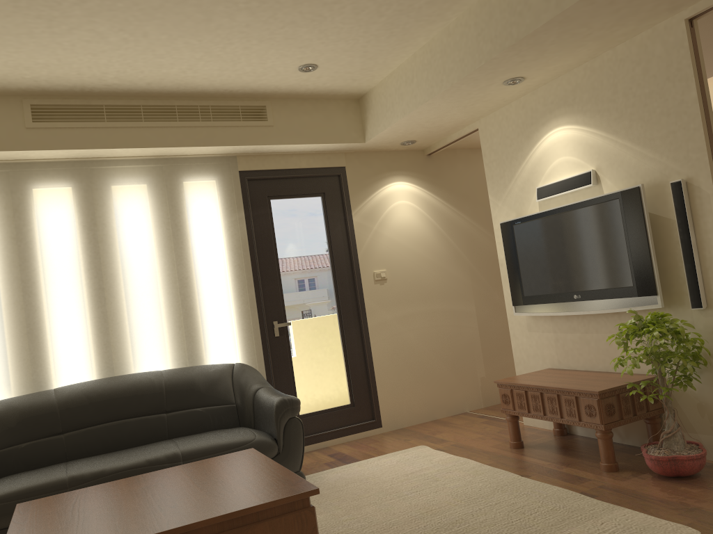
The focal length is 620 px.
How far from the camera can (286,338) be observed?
536 centimetres

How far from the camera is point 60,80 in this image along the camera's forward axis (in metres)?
4.22

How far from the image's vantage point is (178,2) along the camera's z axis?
3.41 m

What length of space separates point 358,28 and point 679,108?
79.7 inches

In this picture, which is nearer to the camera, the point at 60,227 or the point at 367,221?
the point at 60,227

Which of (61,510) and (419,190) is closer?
(61,510)

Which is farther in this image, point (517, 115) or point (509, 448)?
point (517, 115)

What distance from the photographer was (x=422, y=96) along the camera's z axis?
458 cm

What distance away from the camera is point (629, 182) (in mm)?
3957

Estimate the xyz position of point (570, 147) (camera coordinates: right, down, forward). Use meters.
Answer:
(1.52, -0.85, 4.37)

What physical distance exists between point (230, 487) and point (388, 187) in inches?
145

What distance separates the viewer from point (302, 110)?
5274mm

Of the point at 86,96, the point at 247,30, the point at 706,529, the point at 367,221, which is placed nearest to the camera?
the point at 706,529

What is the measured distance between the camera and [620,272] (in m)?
3.96

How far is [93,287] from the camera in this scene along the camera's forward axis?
470cm

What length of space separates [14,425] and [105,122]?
7.29ft

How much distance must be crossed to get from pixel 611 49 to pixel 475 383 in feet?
10.9

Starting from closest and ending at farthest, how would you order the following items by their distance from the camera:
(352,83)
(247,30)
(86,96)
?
1. (247,30)
2. (86,96)
3. (352,83)

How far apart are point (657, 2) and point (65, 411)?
14.4 feet

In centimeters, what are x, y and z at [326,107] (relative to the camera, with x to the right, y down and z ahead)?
(-26, -139, 538)

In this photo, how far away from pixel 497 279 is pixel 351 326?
1.70 m

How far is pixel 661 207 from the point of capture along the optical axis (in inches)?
148

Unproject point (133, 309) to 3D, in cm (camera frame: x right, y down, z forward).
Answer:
(-174, 33, 481)
